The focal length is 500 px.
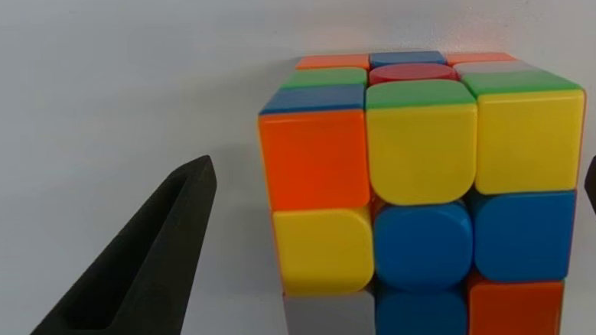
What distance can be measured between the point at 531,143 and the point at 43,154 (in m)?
0.141

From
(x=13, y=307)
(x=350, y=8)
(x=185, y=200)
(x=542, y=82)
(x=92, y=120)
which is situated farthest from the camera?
(x=13, y=307)

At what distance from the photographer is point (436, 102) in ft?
0.267

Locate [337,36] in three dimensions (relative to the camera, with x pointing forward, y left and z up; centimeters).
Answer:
(13.6, -1.1, 3.6)

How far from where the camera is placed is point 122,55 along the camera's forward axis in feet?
0.483

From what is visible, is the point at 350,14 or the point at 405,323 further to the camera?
the point at 350,14

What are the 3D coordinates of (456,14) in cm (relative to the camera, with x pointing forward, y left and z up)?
(12.9, -4.2, 4.1)

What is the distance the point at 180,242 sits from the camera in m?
0.100

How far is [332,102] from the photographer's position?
3.38 inches

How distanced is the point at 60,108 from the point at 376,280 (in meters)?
0.109

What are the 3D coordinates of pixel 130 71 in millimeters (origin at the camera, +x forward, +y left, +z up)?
(149, 46, 27)

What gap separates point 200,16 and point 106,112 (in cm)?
4.1

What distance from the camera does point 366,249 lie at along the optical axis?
0.092 m

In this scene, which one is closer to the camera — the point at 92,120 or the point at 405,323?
the point at 405,323

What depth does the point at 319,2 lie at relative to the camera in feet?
0.440

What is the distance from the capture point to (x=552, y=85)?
0.080 m

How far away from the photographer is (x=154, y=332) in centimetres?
8.5

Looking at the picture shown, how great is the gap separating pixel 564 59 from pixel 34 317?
0.192m

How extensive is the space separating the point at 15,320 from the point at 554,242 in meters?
0.181

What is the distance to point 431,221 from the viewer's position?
0.288 feet

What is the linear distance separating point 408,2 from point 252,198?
0.240ft

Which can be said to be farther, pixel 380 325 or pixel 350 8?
pixel 350 8

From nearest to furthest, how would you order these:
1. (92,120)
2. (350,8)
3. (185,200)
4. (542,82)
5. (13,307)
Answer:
(542,82)
(185,200)
(350,8)
(92,120)
(13,307)
